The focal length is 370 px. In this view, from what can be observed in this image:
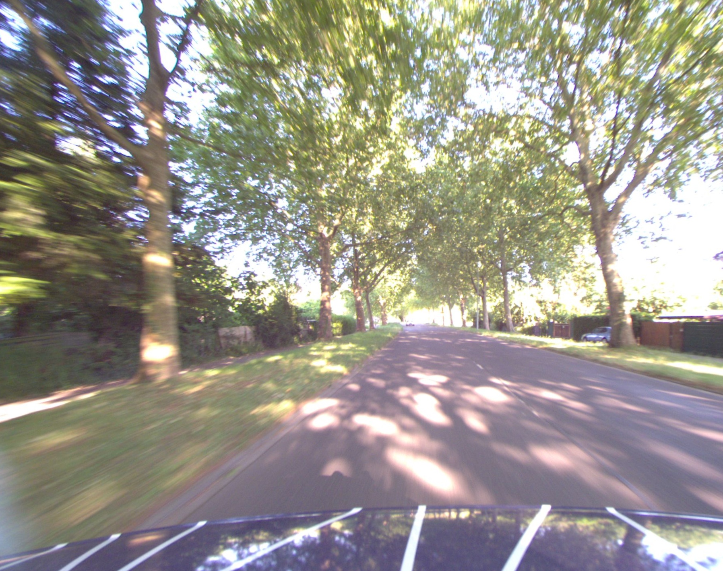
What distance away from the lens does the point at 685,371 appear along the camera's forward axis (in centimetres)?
904

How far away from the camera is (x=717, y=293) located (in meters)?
39.5

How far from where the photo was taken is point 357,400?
291 inches

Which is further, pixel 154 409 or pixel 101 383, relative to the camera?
pixel 101 383

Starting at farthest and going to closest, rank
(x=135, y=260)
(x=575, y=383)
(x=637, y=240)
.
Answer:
(x=637, y=240) → (x=135, y=260) → (x=575, y=383)

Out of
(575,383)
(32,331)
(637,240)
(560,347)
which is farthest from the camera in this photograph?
(637,240)

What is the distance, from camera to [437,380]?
30.3ft

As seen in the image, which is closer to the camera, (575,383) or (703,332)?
(575,383)

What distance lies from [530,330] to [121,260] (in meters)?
42.5

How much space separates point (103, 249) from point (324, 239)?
1591cm

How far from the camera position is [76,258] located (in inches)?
319

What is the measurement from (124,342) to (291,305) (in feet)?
57.9

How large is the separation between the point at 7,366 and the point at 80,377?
7.88 feet

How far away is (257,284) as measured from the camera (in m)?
27.5

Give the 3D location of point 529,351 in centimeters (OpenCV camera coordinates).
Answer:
(773, 298, 1549)

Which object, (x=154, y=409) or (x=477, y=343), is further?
(x=477, y=343)

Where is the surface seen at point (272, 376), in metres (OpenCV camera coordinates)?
(-2.19, 2.38, 9.82)

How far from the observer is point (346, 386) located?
8972 mm

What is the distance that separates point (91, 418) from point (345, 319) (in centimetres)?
4689

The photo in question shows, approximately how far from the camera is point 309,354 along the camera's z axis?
51.2ft

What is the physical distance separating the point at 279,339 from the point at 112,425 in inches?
905

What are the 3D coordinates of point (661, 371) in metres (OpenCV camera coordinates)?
(8.06, 2.26, 8.44)

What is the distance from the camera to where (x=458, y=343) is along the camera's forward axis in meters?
21.5
